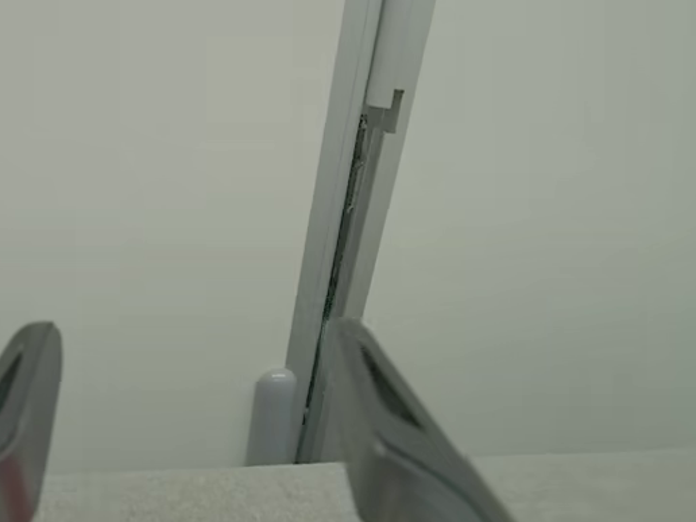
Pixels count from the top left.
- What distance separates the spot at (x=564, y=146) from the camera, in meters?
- 0.635 meters.
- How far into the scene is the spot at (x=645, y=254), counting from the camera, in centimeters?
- 71.0 centimeters.
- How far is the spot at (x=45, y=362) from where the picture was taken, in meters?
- 0.089 meters.
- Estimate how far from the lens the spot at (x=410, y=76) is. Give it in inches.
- 22.2 inches.
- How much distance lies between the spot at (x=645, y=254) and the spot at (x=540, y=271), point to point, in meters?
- 0.109 meters.
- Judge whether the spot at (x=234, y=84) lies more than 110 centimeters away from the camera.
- No.
